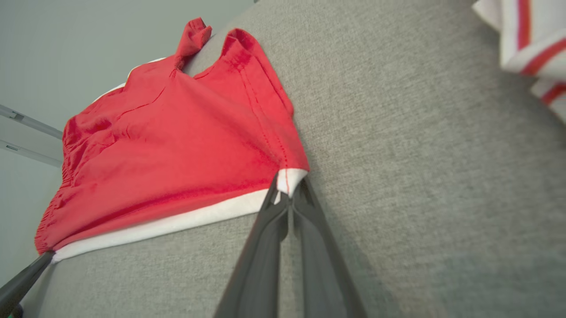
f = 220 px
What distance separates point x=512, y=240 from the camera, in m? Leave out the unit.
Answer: 0.058
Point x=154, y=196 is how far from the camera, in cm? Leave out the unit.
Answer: 14.6
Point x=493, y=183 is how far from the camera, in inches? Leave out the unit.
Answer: 2.6
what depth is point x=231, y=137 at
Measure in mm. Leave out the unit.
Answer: 136
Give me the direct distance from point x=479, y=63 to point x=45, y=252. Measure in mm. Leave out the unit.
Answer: 357
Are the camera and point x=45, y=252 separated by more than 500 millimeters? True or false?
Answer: false
